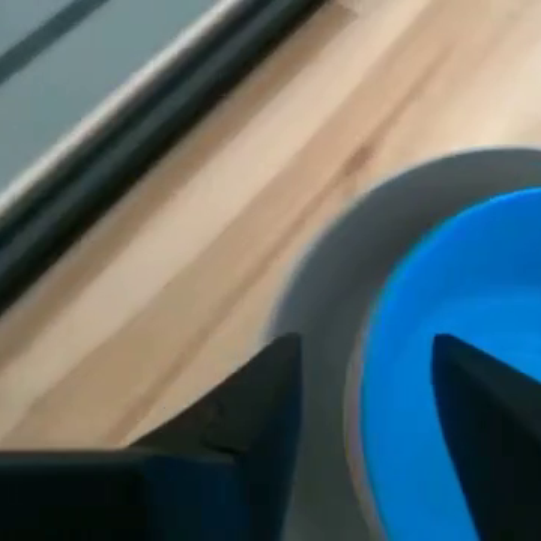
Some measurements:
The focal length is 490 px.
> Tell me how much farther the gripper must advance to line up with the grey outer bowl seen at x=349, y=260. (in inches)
about 1.2 inches
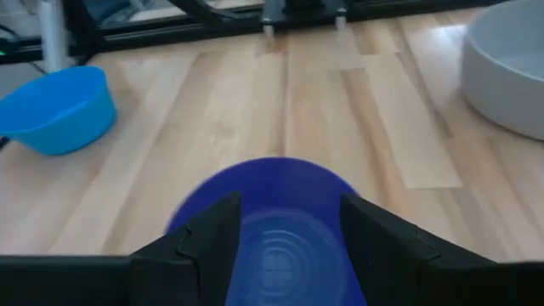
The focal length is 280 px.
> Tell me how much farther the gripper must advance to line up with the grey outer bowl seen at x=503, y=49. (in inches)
about 7.9 inches
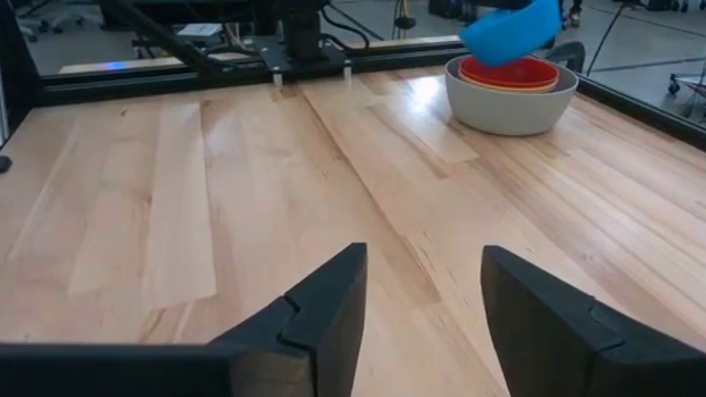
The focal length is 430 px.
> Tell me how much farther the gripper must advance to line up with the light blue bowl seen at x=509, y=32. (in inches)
about 16.1 inches
